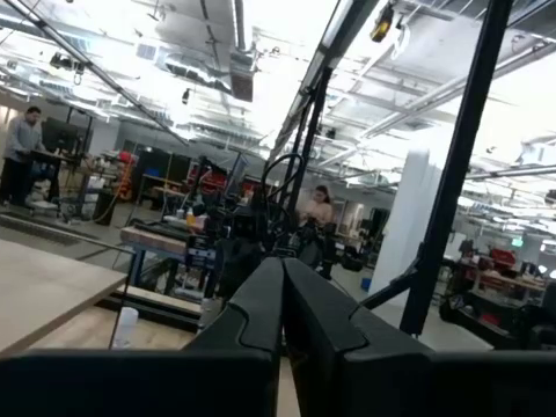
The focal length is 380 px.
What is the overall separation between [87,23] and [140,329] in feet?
15.71

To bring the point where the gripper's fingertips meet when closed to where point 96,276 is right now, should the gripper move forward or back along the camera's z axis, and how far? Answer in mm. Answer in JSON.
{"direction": "forward", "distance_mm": 341}

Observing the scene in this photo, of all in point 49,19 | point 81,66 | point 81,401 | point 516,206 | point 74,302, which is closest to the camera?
point 81,401

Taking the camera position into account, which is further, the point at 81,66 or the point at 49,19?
the point at 81,66

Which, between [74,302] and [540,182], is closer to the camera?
[74,302]

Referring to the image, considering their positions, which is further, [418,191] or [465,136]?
[418,191]

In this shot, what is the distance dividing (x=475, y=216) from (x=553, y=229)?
941 mm

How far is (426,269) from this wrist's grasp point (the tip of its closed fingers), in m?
0.73

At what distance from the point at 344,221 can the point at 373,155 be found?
3.181 feet

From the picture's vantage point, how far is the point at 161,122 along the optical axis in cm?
503.0

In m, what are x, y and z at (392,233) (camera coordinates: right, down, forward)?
(1.350, 0.298, 4.564)

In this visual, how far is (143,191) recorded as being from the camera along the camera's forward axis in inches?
190.89

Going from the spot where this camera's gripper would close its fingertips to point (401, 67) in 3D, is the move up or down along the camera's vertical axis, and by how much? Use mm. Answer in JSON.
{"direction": "up", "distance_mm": 1436}

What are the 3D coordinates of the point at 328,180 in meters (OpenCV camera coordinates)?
(0.669, -0.382, 5.135)

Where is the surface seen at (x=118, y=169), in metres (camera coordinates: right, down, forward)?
(-2.113, -0.514, 4.841)

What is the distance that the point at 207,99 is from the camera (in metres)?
5.02

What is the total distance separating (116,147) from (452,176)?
4886 mm

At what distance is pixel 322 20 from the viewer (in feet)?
10.78

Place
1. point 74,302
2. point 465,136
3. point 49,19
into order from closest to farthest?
point 74,302, point 465,136, point 49,19

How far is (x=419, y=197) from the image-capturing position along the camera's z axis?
4.50 metres

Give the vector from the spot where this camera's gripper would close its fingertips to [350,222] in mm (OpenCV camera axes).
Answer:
(939, 171, 4905)

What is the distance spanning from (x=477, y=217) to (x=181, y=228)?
4487 millimetres

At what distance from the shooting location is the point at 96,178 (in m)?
4.81

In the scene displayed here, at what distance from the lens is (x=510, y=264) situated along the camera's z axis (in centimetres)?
508.6

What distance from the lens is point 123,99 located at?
4955mm

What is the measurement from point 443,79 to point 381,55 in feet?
2.72

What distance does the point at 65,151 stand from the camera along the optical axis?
15.429 feet
